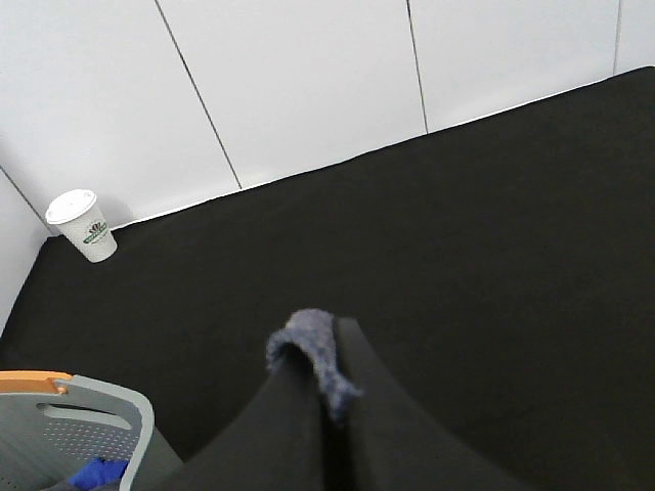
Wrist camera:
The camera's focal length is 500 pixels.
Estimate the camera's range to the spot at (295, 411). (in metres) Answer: 0.078
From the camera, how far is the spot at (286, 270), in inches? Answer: 31.6
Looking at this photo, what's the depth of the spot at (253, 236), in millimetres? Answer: 897
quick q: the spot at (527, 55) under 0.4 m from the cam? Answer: Nope
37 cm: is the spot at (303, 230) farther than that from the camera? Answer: Yep
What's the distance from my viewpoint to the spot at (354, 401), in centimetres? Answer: 8.3
